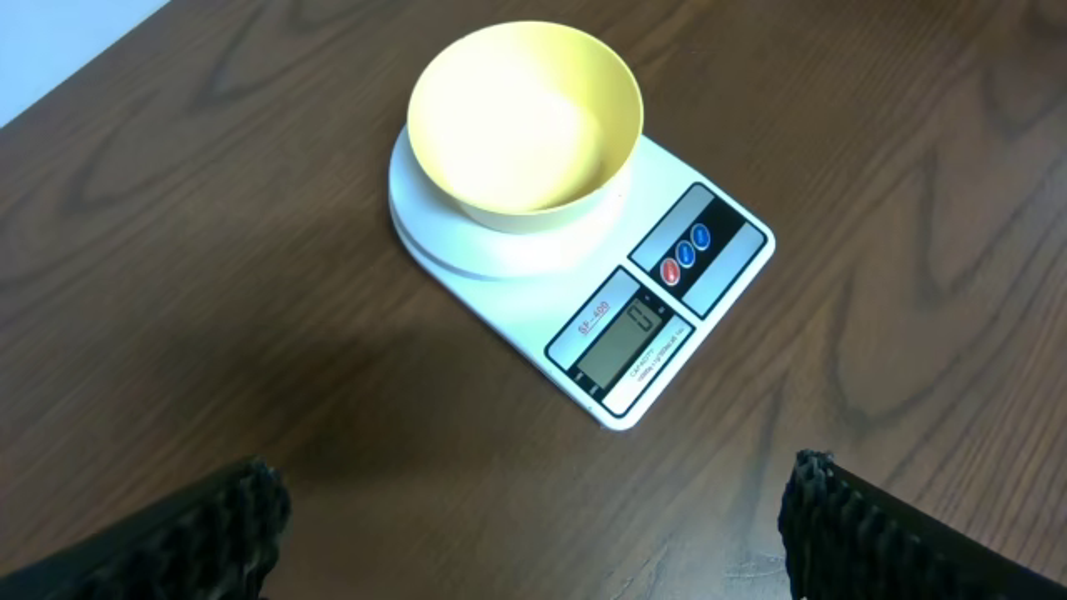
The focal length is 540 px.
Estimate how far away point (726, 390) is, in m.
0.300
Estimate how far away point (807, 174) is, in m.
0.347
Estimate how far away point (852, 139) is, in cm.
35.5
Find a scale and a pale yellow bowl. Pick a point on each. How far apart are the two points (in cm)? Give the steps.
Scale: at (606, 292), depth ~ 30.1 cm
Pale yellow bowl: at (524, 110), depth ~ 31.4 cm
Offset across the image ~ 11.5 cm
Depth offset = 31.4 - 30.1 = 1.3 cm
Distance = sqrt(offset across the image**2 + depth offset**2) = sqrt(11.5**2 + 1.3**2) = 11.6 cm
